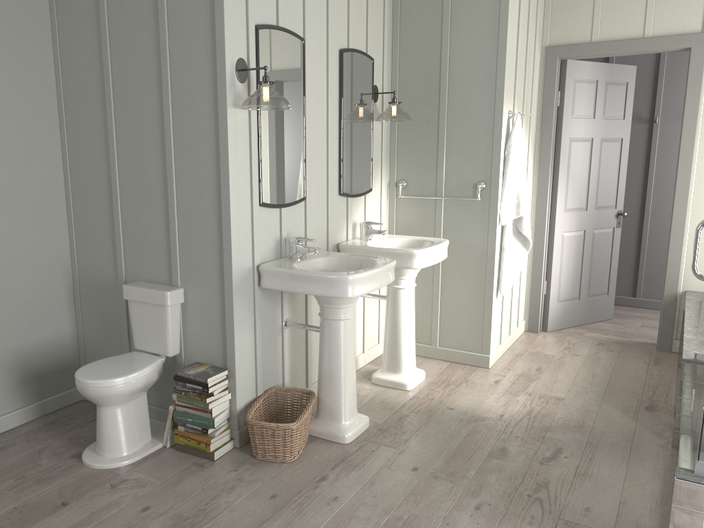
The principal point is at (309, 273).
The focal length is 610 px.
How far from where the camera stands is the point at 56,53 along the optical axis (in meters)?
3.23

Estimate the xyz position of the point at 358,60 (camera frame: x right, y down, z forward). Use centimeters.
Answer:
(30, -129, 366)

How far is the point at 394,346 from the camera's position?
377cm

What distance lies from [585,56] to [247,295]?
10.5ft

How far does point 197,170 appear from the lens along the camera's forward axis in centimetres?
287

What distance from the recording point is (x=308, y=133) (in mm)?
3275

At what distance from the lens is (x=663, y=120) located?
17.4 feet

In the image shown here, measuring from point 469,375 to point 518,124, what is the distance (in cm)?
165

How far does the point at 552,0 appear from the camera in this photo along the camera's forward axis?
4.44m

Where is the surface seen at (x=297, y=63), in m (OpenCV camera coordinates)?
(-0.06, -1.08, 3.11)

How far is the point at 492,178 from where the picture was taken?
3880 mm

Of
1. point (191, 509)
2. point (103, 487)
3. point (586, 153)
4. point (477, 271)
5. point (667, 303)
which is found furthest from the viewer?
point (586, 153)

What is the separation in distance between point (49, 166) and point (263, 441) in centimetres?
187

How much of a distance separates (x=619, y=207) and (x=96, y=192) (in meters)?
4.14

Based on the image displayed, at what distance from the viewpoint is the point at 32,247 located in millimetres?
3255

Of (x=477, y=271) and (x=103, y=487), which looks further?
(x=477, y=271)

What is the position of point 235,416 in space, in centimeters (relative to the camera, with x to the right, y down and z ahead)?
(-37, 70, 299)

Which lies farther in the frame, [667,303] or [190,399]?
[667,303]

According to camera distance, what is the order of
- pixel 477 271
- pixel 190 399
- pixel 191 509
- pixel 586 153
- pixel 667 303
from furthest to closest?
pixel 586 153, pixel 667 303, pixel 477 271, pixel 190 399, pixel 191 509

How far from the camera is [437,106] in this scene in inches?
157

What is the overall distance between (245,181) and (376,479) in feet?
4.91

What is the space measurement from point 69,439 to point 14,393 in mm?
425

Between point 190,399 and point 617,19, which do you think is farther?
point 617,19
